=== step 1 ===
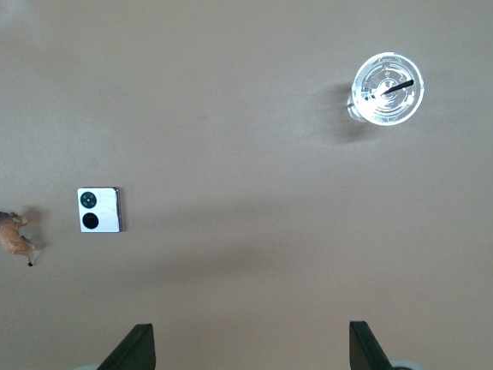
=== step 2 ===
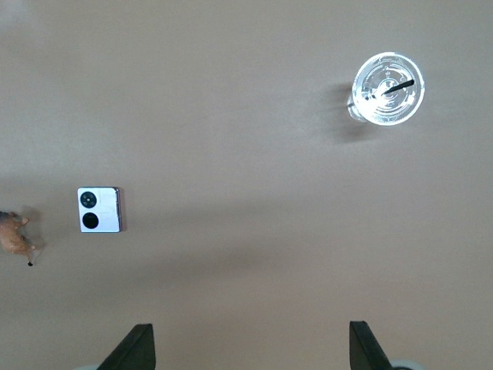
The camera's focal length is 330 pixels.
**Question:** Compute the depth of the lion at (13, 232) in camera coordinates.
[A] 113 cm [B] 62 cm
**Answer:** [B] 62 cm

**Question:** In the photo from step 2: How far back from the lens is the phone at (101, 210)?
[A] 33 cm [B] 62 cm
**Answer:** [B] 62 cm

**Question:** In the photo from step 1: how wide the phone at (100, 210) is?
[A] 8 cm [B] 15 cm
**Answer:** [A] 8 cm

